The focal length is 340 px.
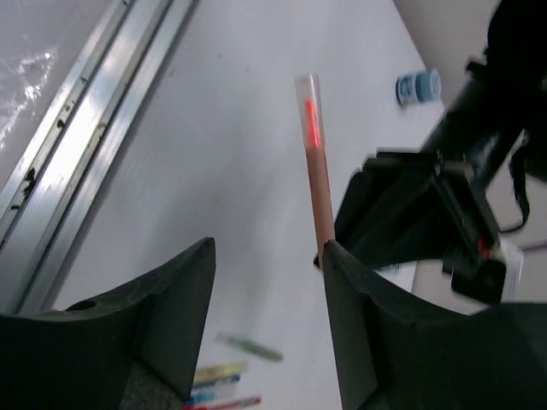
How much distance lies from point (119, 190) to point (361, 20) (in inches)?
20.48

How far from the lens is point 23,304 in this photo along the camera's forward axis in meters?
0.248

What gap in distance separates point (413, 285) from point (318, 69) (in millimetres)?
551

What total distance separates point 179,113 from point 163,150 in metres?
0.043

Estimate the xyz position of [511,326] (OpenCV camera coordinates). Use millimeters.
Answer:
(23, 12, 33)

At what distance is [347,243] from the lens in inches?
7.81

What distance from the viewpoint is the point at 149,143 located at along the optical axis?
31.6 centimetres

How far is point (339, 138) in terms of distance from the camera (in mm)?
545

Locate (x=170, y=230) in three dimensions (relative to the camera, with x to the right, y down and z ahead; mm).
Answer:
(-109, 27, 332)

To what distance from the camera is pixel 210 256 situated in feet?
0.460

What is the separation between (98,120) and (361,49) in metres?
0.477

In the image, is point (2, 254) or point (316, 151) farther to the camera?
point (2, 254)

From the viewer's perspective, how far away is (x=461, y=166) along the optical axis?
196 millimetres

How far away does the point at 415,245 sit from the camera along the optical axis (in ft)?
0.700

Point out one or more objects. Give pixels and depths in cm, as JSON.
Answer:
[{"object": "orange pen", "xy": [318, 171], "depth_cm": 18.3}]

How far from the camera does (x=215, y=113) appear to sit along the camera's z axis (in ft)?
1.211

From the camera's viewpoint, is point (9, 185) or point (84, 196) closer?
point (9, 185)

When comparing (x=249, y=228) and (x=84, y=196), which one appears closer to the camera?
(x=84, y=196)
